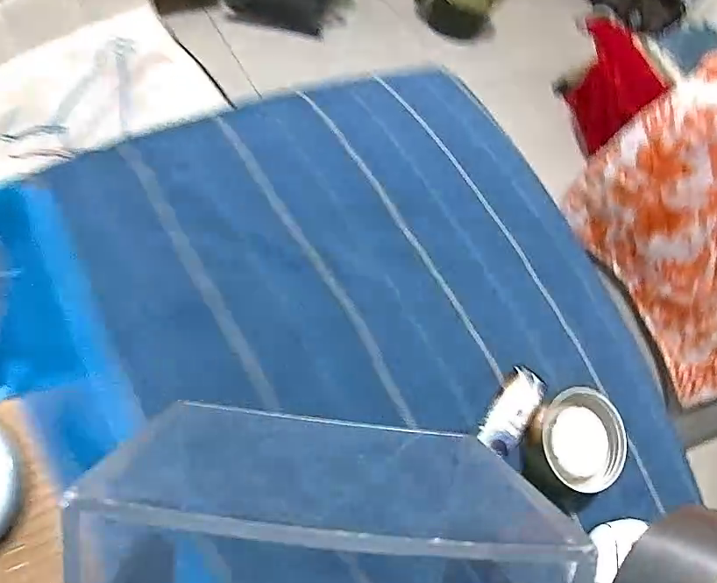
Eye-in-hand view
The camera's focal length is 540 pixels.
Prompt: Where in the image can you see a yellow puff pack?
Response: No yellow puff pack visible

